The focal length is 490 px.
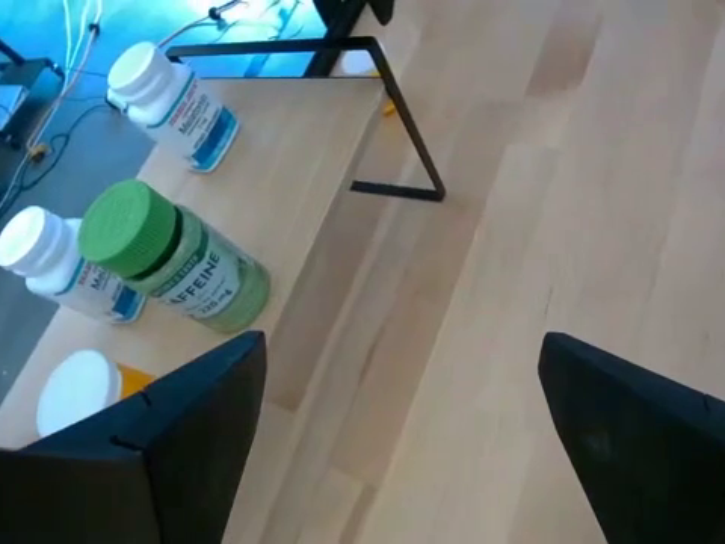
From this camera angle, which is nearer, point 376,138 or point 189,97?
point 189,97

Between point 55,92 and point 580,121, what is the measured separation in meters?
2.531

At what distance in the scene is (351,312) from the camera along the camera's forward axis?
1.421ft

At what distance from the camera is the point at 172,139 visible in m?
0.330

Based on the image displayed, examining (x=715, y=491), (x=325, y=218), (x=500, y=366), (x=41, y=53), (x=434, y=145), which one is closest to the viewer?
(x=715, y=491)

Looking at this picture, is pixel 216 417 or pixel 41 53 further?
pixel 41 53

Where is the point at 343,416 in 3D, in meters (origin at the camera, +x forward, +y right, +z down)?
(0.391, -0.015, 0.115)

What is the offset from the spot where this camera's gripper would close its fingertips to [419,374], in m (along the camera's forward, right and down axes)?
(0.273, 0.035, 0.060)

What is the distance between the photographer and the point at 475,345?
377 millimetres

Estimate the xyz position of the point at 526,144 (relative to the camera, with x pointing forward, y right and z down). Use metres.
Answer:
(0.441, 0.148, -0.115)

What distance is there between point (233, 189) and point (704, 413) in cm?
31.8

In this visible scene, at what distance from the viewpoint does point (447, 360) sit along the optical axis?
0.379m

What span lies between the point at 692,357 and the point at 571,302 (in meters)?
0.082

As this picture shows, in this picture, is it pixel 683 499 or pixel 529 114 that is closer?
pixel 683 499

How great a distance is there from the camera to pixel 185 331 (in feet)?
0.985

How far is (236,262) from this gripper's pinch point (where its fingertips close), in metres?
0.175

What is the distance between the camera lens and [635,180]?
1.269 ft

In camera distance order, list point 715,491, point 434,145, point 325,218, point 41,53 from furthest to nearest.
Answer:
point 41,53, point 434,145, point 325,218, point 715,491

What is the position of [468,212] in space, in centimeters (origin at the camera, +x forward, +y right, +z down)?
(43.3, 9.4, -5.3)

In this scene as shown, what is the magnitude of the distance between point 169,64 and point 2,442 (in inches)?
10.56

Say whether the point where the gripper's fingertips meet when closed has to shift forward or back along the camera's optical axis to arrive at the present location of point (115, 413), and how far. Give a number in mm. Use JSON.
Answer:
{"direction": "back", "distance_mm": 42}

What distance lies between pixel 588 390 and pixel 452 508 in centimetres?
27.9

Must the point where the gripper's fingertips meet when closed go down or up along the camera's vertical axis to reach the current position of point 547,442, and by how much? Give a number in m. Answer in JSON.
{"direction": "down", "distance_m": 0.094}

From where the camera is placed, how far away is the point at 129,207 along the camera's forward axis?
0.225 meters

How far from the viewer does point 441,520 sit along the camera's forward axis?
12.92 inches

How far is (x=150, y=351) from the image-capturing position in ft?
0.997

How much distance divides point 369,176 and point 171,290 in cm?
29.8
